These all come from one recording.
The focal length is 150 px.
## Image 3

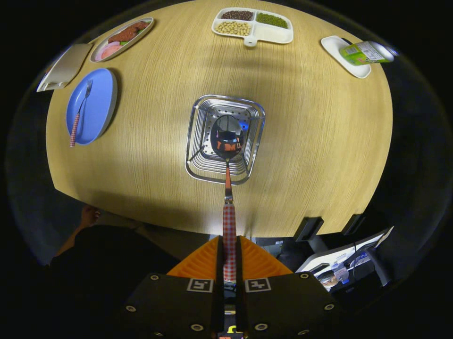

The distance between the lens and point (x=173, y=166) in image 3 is 11.0 in.
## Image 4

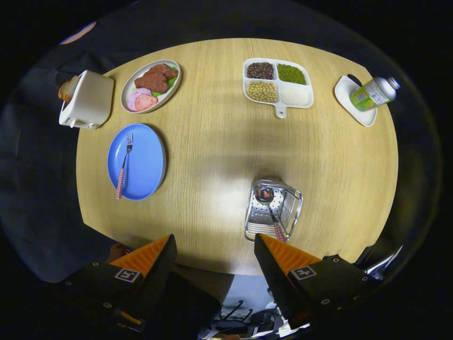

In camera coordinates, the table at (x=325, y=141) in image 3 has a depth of 9.3 in.
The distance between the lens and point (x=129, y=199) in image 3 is 12.6 in.
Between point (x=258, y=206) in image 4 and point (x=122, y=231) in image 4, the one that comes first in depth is point (x=258, y=206) in image 4.
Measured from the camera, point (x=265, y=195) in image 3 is 11.5 in away.
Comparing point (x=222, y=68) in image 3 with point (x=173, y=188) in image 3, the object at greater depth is point (x=173, y=188) in image 3.
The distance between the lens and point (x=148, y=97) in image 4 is 13.1 in.
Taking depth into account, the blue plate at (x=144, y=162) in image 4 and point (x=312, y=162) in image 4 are 15.0 in apart.
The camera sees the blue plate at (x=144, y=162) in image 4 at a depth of 13.6 in.
